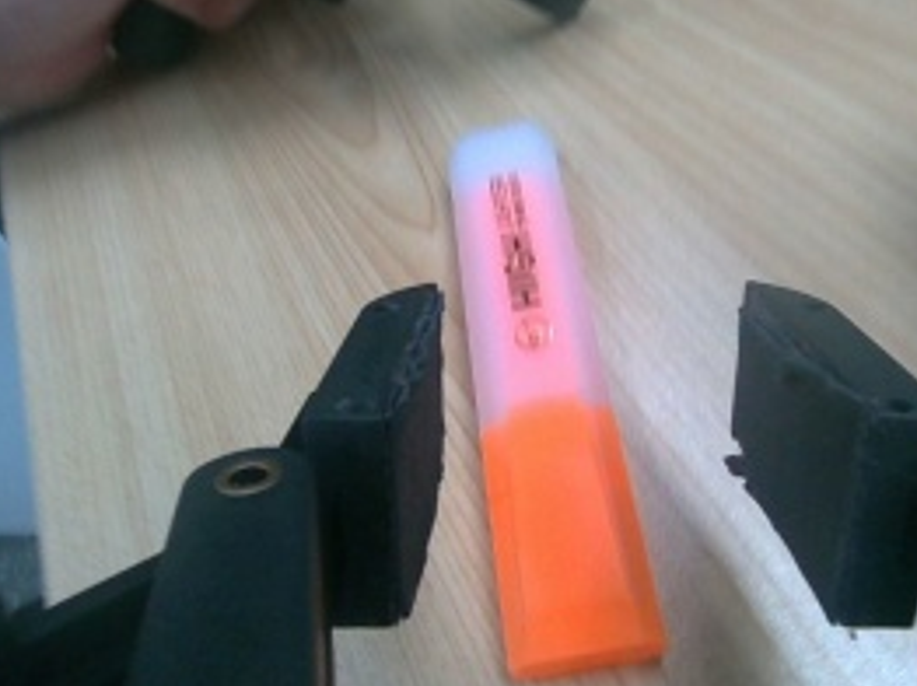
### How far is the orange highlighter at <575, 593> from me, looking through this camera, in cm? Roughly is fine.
12 centimeters.

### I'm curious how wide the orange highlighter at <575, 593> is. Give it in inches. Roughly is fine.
1 inch.

